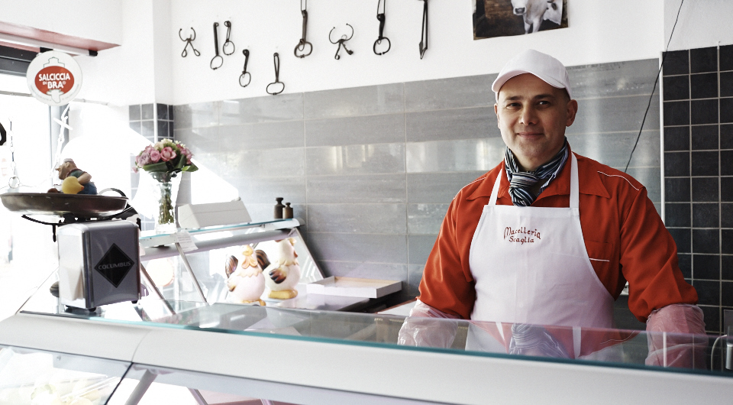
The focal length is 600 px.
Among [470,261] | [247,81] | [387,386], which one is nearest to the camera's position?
[387,386]

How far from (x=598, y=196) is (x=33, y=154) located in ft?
14.2

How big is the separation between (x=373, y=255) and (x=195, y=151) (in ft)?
5.40

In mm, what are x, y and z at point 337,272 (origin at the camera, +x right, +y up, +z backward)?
(-196, -479, -4137)

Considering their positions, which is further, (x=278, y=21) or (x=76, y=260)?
(x=278, y=21)

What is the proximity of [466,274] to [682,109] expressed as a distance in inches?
72.5

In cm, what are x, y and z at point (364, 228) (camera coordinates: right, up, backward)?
(-1, -18, -402)

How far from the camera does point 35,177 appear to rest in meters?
4.55

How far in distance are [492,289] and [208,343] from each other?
92 centimetres

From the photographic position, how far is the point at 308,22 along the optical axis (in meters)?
4.12

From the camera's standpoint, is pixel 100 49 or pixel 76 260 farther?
pixel 100 49

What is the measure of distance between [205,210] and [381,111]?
1.27 m

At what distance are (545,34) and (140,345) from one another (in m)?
2.99

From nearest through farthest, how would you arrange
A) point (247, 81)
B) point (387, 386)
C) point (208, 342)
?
point (387, 386)
point (208, 342)
point (247, 81)

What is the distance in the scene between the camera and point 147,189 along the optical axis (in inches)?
181

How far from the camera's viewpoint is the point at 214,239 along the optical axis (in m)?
3.30

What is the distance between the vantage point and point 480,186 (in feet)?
5.97

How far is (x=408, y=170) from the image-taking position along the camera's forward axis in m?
3.84

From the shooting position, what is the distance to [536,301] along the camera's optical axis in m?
1.65

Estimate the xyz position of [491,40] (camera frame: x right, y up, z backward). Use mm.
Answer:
(733, 953, -3545)

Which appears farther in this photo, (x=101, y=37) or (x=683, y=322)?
(x=101, y=37)

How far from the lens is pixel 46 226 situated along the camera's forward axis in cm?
432

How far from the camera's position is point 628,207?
61.2 inches
